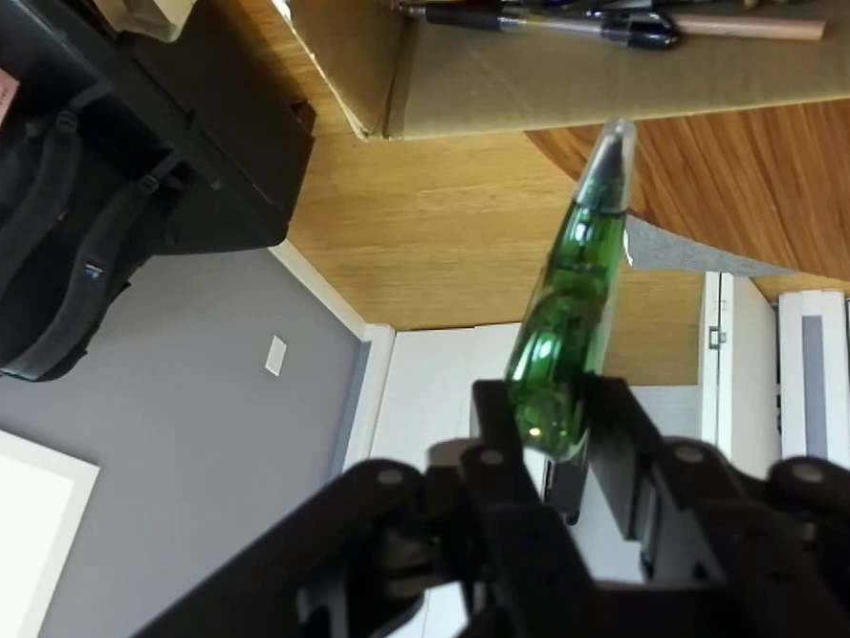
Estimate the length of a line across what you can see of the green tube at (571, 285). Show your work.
Real span ≈ 1.9 cm
Edges: (540, 278), (613, 296)
Apparent span = √((613 - 540)² + (296 - 278)²) = 75 px
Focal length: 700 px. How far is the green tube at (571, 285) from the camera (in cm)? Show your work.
Distance = focal length × real span / apparent span = 700 × 1.9 / 75 = 17.7 cm
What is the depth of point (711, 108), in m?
0.282
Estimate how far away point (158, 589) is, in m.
2.150
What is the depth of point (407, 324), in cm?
306.5
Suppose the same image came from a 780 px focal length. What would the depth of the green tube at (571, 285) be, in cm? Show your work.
Distance = focal length × real span / apparent span = 780 × 1.9 / 75 = 19.8 cm
